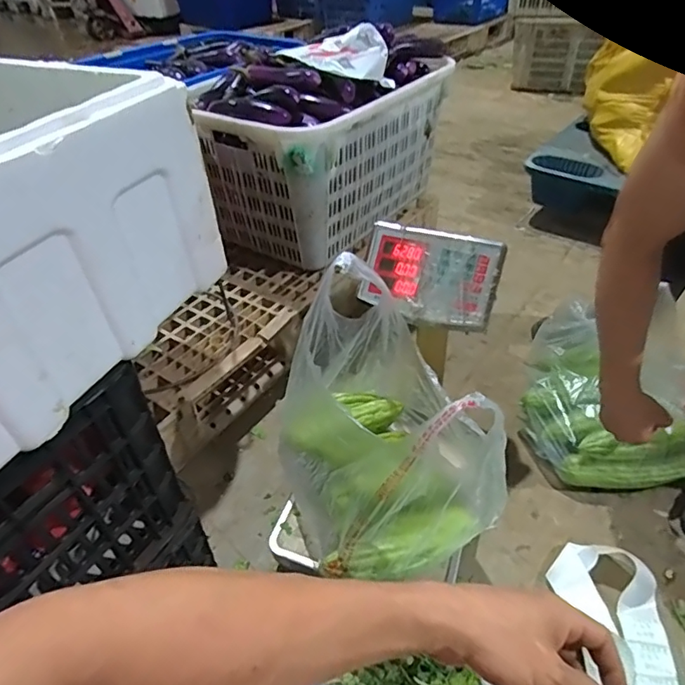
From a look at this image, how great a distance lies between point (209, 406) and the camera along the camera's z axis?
1092 mm

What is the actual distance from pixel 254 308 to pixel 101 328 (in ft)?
2.43

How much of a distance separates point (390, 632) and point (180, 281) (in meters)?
0.36

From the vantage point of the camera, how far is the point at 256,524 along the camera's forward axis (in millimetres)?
908

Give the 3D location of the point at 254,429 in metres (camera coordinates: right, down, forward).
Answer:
(-0.189, 0.186, 1.075)

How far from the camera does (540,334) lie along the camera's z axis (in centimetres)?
105.2

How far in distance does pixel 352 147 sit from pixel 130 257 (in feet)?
2.63

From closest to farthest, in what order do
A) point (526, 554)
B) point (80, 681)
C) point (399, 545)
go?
point (80, 681) < point (399, 545) < point (526, 554)

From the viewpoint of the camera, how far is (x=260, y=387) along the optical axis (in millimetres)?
1140

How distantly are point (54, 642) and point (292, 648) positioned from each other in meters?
0.13

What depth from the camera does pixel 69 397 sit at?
0.42 m

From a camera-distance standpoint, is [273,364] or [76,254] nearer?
[76,254]

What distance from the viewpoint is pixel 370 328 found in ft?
2.44

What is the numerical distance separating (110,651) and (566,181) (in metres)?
1.73

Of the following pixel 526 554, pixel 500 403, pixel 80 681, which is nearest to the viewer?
pixel 80 681

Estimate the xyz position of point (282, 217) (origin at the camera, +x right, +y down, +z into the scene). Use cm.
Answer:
(-14.2, -29.6, 118.2)

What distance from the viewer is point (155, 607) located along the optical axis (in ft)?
0.93

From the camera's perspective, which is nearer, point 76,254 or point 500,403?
point 76,254

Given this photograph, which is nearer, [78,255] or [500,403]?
[78,255]

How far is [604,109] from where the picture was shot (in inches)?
63.65

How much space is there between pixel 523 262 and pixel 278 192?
0.84 meters

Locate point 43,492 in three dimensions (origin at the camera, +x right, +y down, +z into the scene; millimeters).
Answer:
(-267, 134, 448)

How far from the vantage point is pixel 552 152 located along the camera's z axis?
64.93 inches
